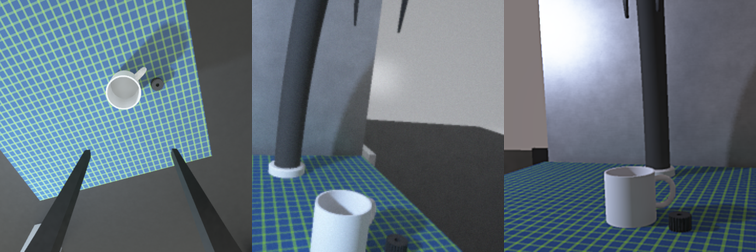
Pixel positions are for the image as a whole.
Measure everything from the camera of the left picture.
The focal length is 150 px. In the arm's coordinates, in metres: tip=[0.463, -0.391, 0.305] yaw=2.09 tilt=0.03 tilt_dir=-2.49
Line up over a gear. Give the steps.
Gear: at (158, 85)
Going straight down, the gripper lands at: (130, 75)
Error right in the image ≈ 0.081 m
Error up in the image ≈ -0.027 m
Image right, in the arm's axes = (cos(yaw), sin(yaw)) = (cos(2.09), sin(2.09)) = (-0.496, 0.868)
Image up, in the arm's axes = (-sin(yaw), cos(yaw)) = (-0.868, -0.496)
Move = error right * image right + error up * image up = 0.081 * (-0.496, 0.868) + (-0.027) * (-0.868, -0.496) = (-0.017, 0.084) m
New position = tip + move = (0.463, -0.391) + (-0.017, 0.084) = (0.446, -0.307) m
Distance to move = sqrt((-0.017)^2 + 0.084^2) = 0.086 m
Lined up before moving (within 0.02 m)? 0.086 >= 0.02, so no
